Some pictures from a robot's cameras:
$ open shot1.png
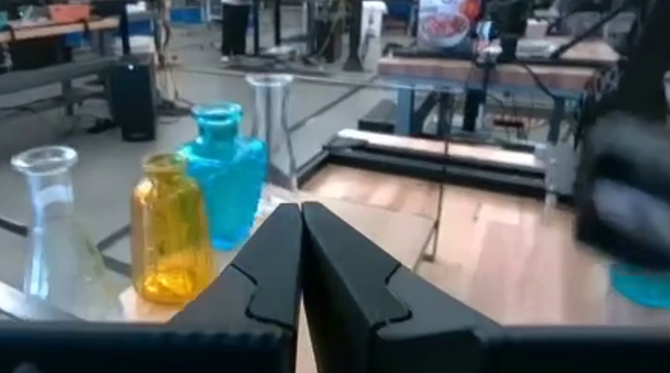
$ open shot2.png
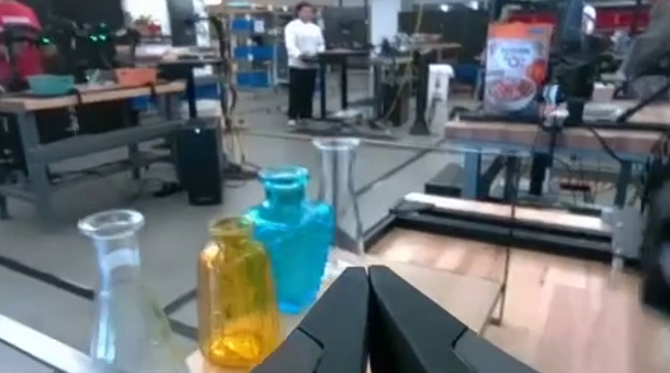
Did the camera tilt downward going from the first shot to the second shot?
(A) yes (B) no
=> B
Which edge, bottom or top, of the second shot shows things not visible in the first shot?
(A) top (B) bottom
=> A
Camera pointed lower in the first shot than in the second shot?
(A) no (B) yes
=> B
